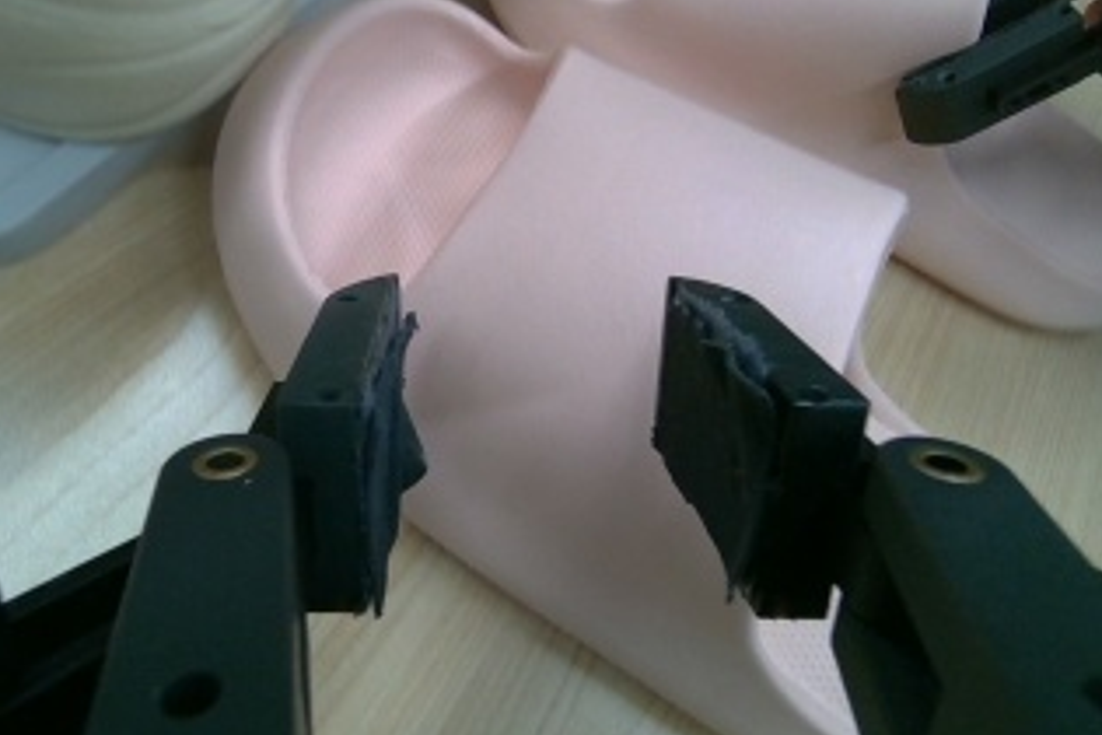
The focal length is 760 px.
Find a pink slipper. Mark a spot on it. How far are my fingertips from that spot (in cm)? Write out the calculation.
Where the fingertips would meet: pixel (526, 342), depth: about 11.2 cm
Pink slipper: pixel (460, 162), depth: about 18.7 cm
Forward = object depth - fingertip depth = 18.7 - 11.2 = 7.5 cm
Right of the fingertips: about -0.9 cm
Down from the fingertips: about -4.3 cm
Distance = sqrt(forward^2 + right^2 + down^2) = sqrt(7.5^2 + (-0.9)^2 + (-4.3)^2) = 8.7 cm
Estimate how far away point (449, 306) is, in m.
0.14
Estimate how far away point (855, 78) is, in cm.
20.7
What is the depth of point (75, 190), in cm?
16.8
